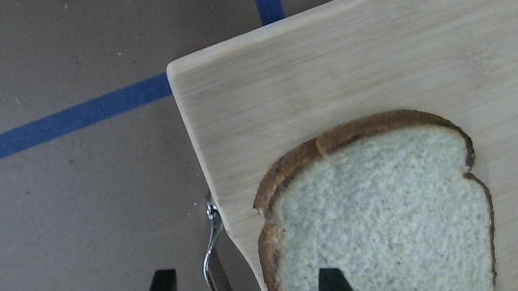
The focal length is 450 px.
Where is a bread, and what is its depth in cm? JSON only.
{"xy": [377, 199], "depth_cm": 18.8}
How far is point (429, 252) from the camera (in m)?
0.201
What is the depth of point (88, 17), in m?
0.174
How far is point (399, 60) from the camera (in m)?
0.181
